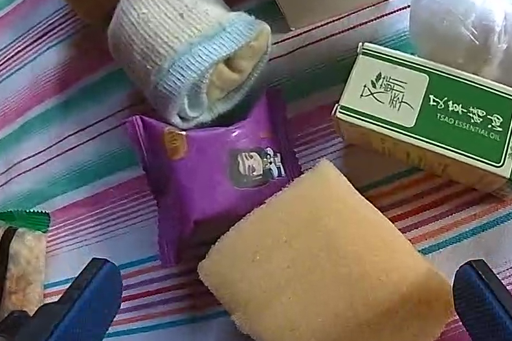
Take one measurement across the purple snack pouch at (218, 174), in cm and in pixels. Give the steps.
True span ≈ 5.6 cm
Opposite edges: (150, 191), (295, 155)
Apparent span = √((295 − 150)² + (191 − 155)²) = 149 px
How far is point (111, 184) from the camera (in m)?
0.18
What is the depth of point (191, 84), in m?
0.14
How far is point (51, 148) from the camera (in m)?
0.20
